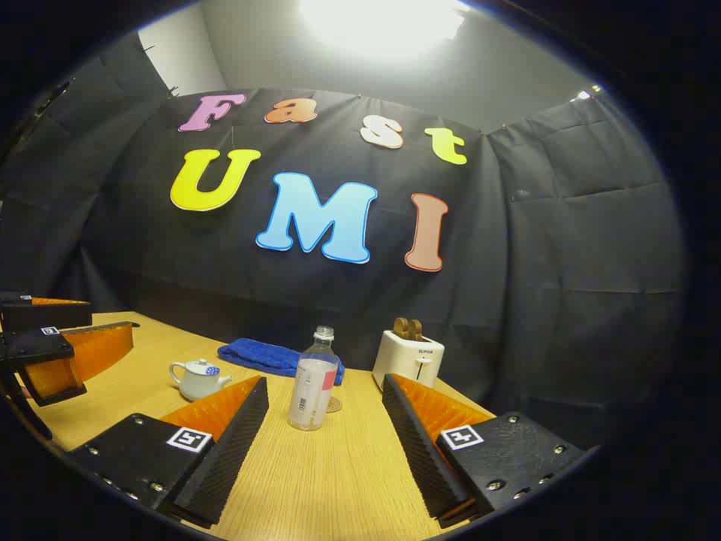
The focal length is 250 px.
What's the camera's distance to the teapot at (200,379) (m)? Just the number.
0.258
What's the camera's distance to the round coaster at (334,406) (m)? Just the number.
0.385
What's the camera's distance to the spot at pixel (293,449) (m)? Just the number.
0.223
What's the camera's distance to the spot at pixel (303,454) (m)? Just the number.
0.218
